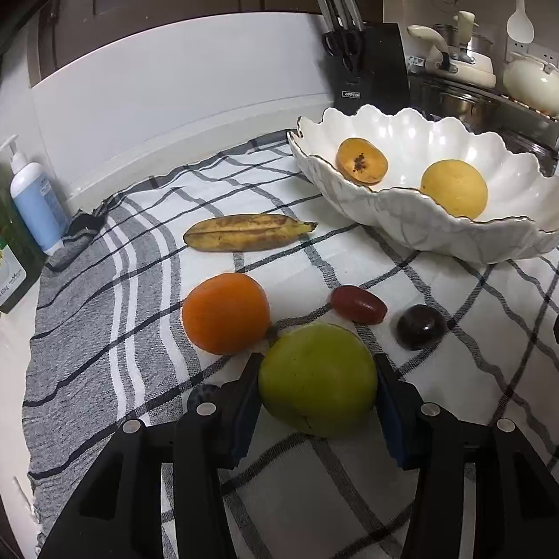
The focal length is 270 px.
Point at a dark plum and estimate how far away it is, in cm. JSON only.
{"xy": [421, 325], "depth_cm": 12.8}
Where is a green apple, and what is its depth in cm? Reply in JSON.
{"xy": [315, 382], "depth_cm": 8.8}
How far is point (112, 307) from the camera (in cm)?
16.4
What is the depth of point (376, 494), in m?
0.091
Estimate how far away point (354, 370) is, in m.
0.093
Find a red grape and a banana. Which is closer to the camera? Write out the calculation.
Red grape: at (357, 304), depth ≈ 14.6 cm
Banana: at (245, 231), depth ≈ 18.0 cm
Depths: 14.6 < 18.0
Closer to the camera: red grape
